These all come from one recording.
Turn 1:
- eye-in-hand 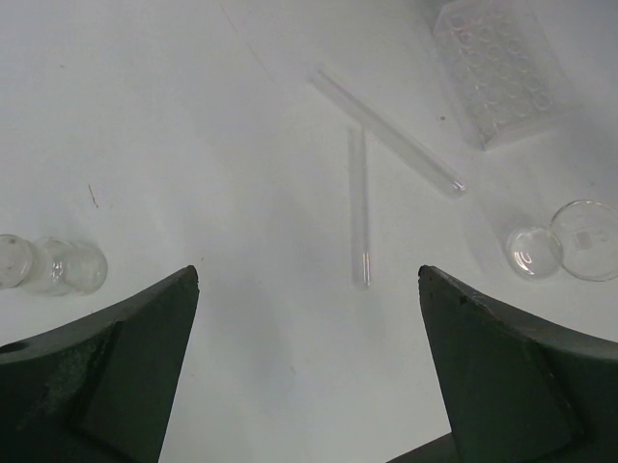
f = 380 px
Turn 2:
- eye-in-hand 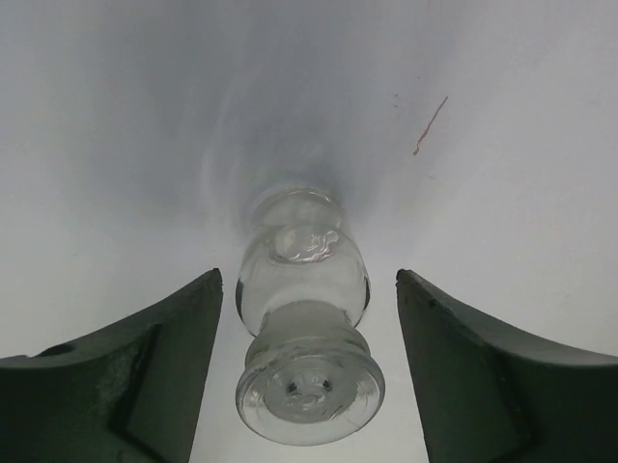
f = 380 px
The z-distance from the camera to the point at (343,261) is 0.127 m.
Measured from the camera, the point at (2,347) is 0.190 m away.
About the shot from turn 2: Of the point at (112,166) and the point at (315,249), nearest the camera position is the point at (315,249).
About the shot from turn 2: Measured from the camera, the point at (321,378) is 0.094 m away.
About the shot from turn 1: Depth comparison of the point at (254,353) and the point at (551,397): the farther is the point at (254,353).
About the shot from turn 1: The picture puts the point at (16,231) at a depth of 0.349 m.
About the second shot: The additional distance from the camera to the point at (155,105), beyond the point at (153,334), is 0.050 m.
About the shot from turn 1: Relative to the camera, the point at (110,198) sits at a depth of 0.351 m.
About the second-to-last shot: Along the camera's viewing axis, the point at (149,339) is 0.108 m out.
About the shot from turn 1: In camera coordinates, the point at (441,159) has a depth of 0.344 m.
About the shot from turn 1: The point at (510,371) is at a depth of 0.080 m.
